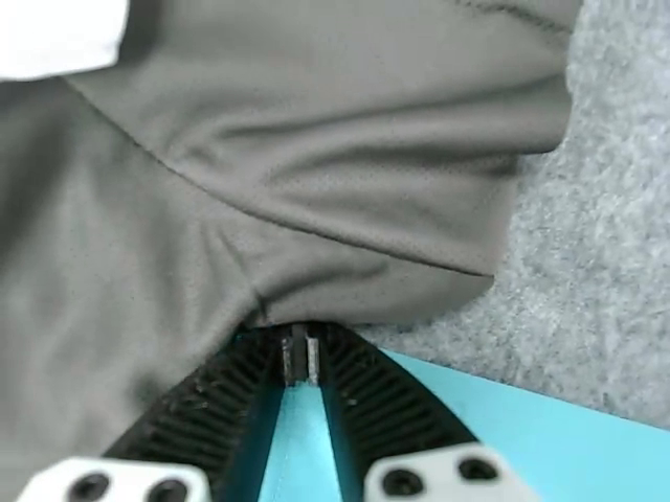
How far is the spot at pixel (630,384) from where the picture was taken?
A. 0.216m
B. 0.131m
B. 0.131m
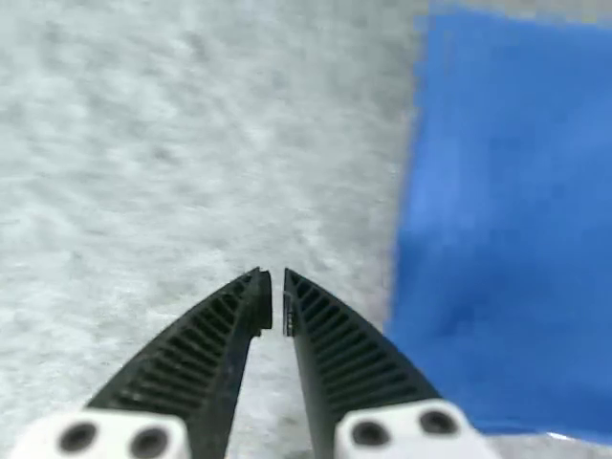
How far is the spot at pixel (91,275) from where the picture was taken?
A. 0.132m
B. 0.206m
B. 0.206m
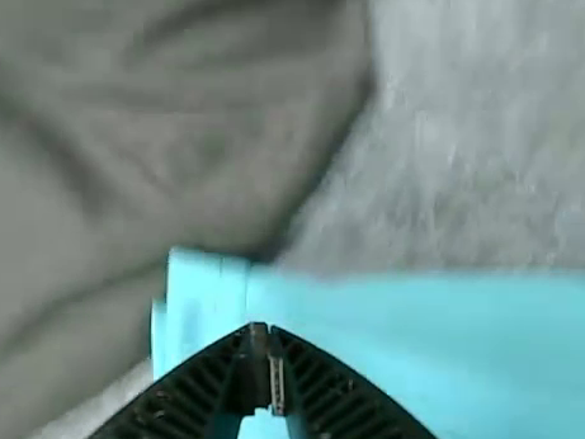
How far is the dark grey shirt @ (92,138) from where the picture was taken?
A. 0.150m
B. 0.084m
A. 0.150m
